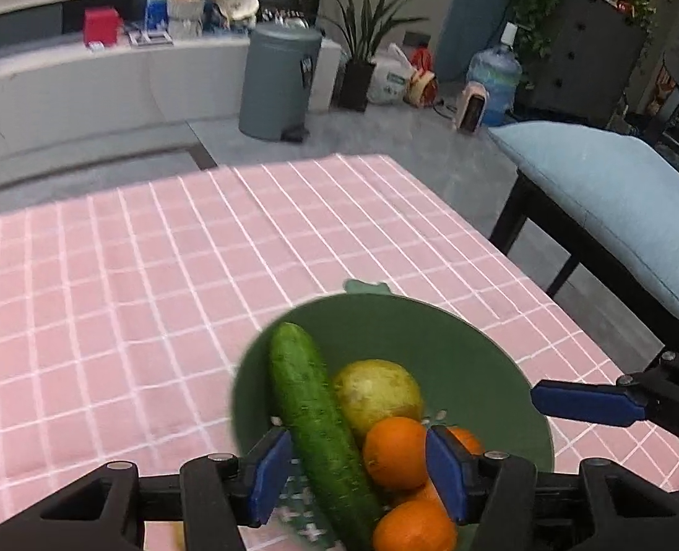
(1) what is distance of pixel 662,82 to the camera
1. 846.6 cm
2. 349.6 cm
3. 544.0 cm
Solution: 2. 349.6 cm
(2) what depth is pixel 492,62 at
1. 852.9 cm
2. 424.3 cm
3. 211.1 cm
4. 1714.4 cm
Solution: 3. 211.1 cm
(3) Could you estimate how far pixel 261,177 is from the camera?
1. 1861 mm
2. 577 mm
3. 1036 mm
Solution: 2. 577 mm
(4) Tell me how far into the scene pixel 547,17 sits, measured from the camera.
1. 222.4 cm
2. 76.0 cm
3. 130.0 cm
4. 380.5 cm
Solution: 1. 222.4 cm
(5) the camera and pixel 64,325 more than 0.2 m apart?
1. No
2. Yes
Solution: 2. Yes
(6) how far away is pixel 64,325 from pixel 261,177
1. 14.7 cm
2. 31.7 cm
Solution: 2. 31.7 cm
